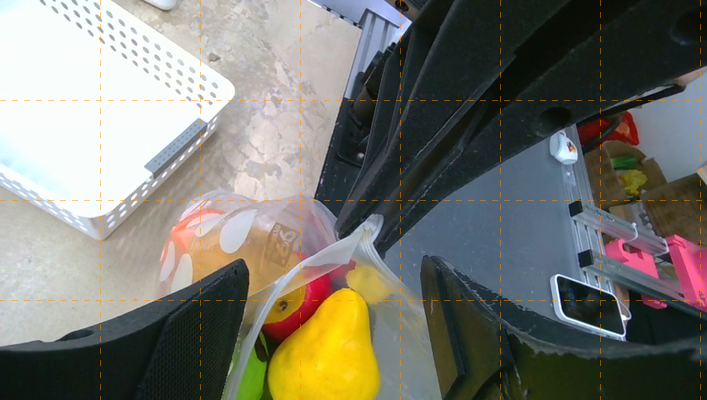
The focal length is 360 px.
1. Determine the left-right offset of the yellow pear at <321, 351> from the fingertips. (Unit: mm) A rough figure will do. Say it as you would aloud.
left sixteen millimetres
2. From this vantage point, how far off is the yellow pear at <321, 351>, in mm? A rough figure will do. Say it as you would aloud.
two hundred twenty-four millimetres
